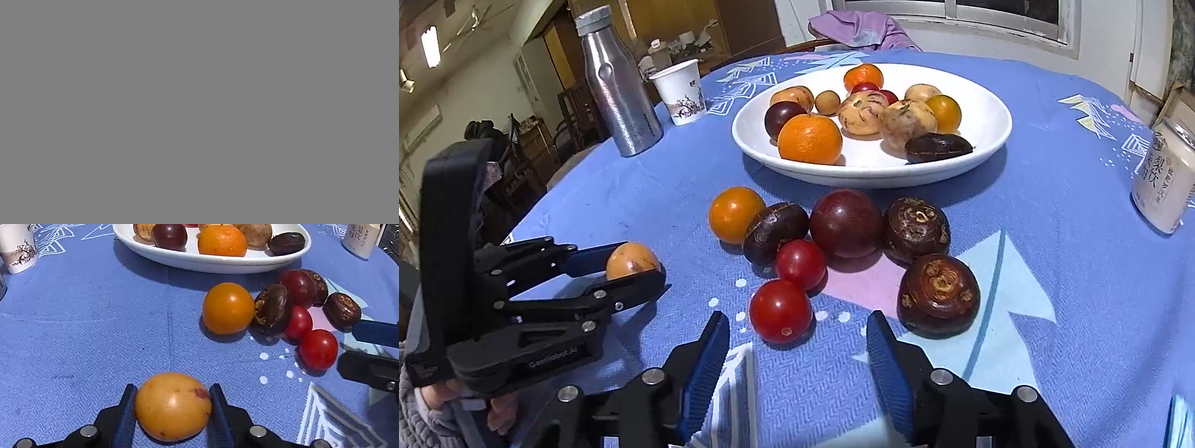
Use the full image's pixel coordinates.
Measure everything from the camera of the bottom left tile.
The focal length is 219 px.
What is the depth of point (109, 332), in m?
0.169
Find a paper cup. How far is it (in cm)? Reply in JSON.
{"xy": [14, 240], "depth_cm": 21.5}
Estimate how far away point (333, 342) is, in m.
0.124
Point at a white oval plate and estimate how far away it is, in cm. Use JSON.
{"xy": [211, 262], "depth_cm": 17.1}
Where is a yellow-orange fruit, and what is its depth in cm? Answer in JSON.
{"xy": [173, 410], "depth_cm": 9.9}
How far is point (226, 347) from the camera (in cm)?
15.7
